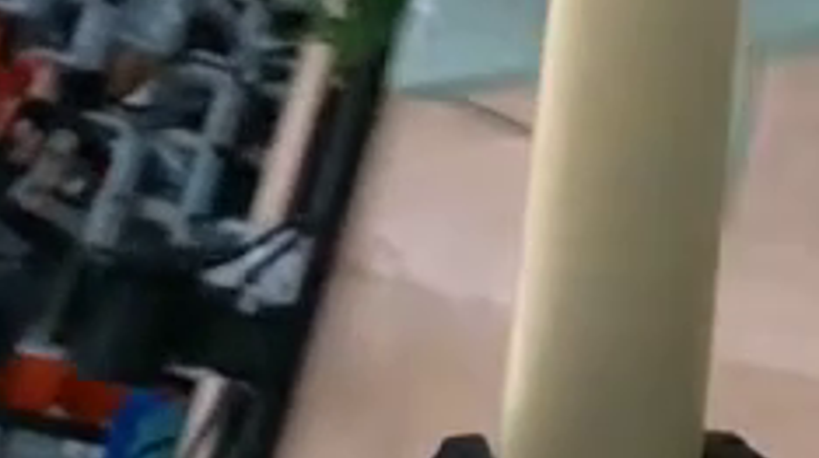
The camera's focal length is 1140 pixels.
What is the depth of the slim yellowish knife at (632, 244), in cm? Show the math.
Real span ~ 1.7 cm
Edges: (525, 233), (720, 254)
Span in pixels = sqrt((720 - 525)**2 + (254 - 233)**2) = 196 px
Distance from the camera = focal length * real span / span in pixels = 1140 * 1.7 / 196 = 9.9 cm
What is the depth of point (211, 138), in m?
2.477
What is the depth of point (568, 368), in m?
0.097
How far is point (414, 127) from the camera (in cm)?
73.6
